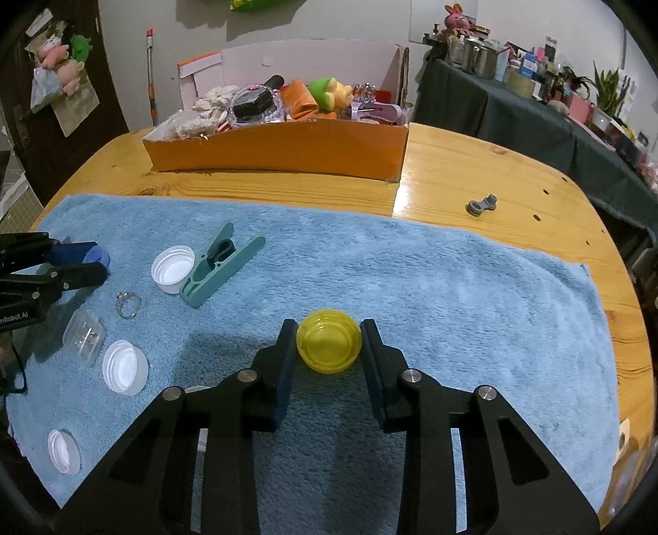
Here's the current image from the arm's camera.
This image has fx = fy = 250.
[request] how far past the surface at (459, 447) is the surface at (356, 181), depth-wise
In centimetres, please. A rough figure will do. Answer in JSON.
[reply] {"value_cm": 13}
[request] Depth ordering question: the surface at (224, 371) in front of the surface at (274, 102) relative to the camera? Answer in JSON.
[reply] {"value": true}
[request] Could you figure out which of the surface at (321, 206) and the surface at (258, 171) is farther away? Answer in JSON.
[reply] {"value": "surface at (258, 171)"}
[request] Quick check: how far is the surface at (224, 371) from the surface at (187, 204)? In centimetres, please. A rough figure will do. Answer in JSON.
[reply] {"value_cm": 15}
[request] Give me the direct distance from the surface at (274, 102) to the surface at (459, 447). In centimetres, please. A rough figure will do. Answer in JSON.
[reply] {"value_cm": 28}
[request] Please report the distance between the lens and the surface at (187, 204). In centimetres, please. A rough figure will do. Answer in JSON.
[reply] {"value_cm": 19}
[request] How far from the surface at (258, 171) is the surface at (321, 206)? In centimetres, please. A rough figure will do. Answer in JSON.
[reply] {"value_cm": 8}
